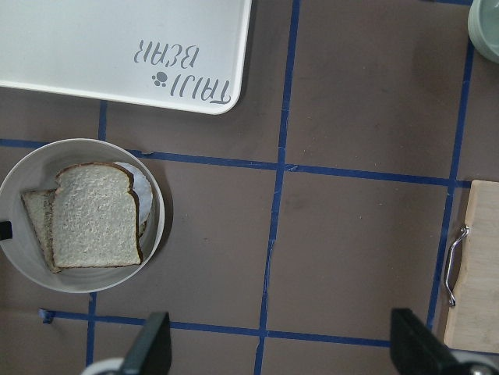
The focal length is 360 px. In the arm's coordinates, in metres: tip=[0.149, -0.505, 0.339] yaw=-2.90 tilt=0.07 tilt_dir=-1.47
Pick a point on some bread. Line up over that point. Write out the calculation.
Bread: at (96, 202)
Spot straight below the gripper: (260, 221)
Gap right in the picture ≈ -0.211 m
Gap up in the picture ≈ 0.033 m
Picture right, in the arm's axes = (cos(yaw), sin(yaw)) = (cos(-2.90), sin(-2.90)) = (-0.971, -0.239)
Picture up, in the arm's axes = (-sin(yaw), cos(yaw)) = (0.239, -0.971)
Move = gap right · picture right + gap up · picture up = -0.211 · (-0.971, -0.239) + 0.033 · (0.239, -0.971) = (0.213, 0.018) m
Target = tip + move = (0.149, -0.505) + (0.213, 0.018) = (0.362, -0.487) m
Length of the move = √(0.213² + 0.018²) = 0.214 m
Already lined up (within 0.02 m)? 0.214 ≥ 0.02, so no
